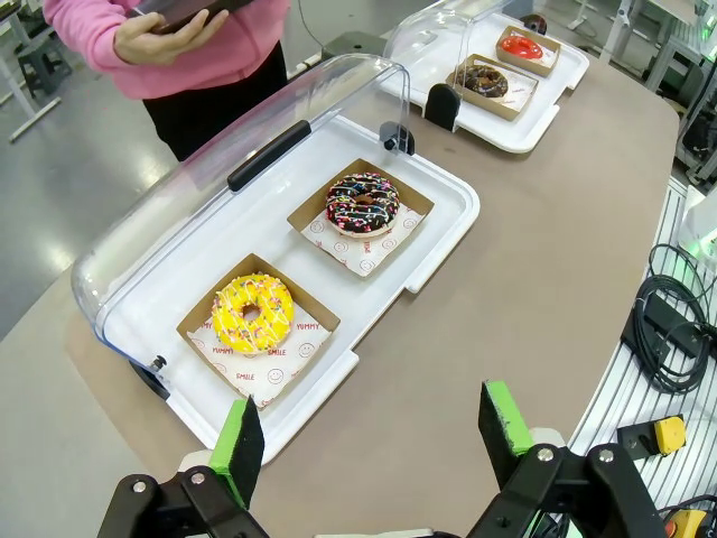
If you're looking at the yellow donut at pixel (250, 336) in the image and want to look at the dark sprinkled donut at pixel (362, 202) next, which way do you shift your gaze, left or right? Right
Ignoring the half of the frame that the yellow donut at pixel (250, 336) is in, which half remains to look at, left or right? Right
